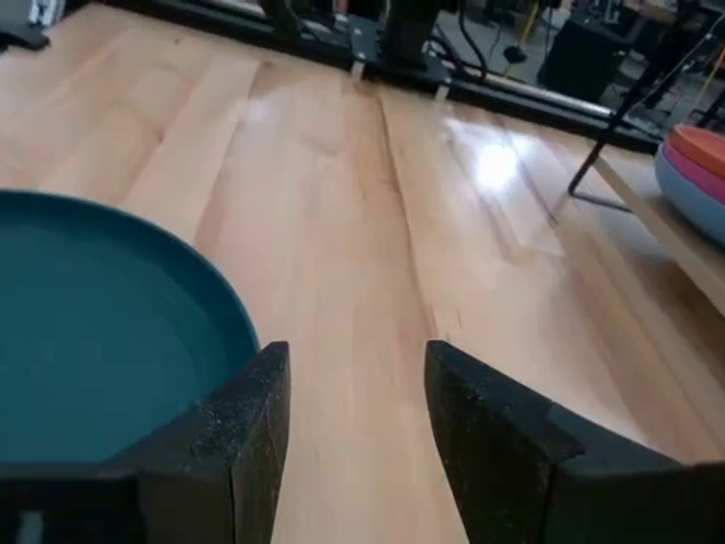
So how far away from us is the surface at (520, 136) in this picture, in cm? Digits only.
58.8
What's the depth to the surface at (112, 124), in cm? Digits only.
33.3
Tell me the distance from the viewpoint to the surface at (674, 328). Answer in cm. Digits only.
35.9
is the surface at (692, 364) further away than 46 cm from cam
no
